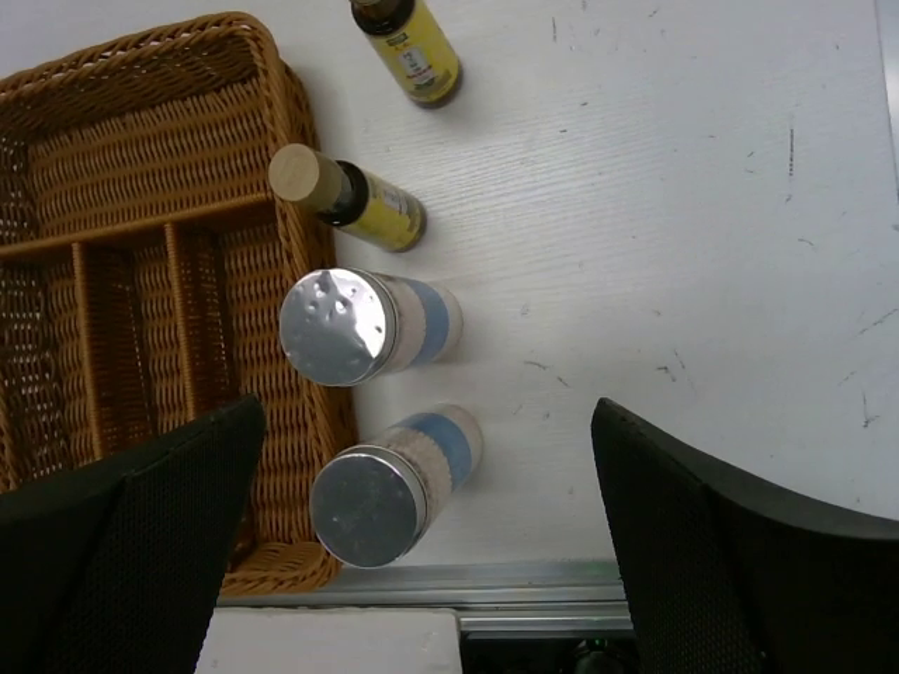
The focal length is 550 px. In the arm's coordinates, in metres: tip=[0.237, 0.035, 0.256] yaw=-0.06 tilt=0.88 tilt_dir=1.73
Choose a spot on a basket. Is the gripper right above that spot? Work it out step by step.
Basket: at (151, 252)
Spot straight below the gripper: (530, 359)
Offset right in the image ≈ -0.310 m
Offset up in the image ≈ 0.081 m
Image right, in the arm's axes = (cos(yaw), sin(yaw)) = (cos(-0.06), sin(-0.06)) = (0.998, -0.060)
Image up, in the arm's axes = (-sin(yaw), cos(yaw)) = (0.060, 0.998)
Move = offset right × image right + offset up × image up = -0.310 × (0.998, -0.060) + 0.081 × (0.060, 0.998) = (-0.305, 0.099) m
New position = tip + move = (0.237, 0.035) + (-0.305, 0.099) = (-0.068, 0.134) m
Distance to move = √((-0.305)² + 0.099²) = 0.321 m
Lined up (within 0.02 m)? 0.321 ≥ 0.02, so no
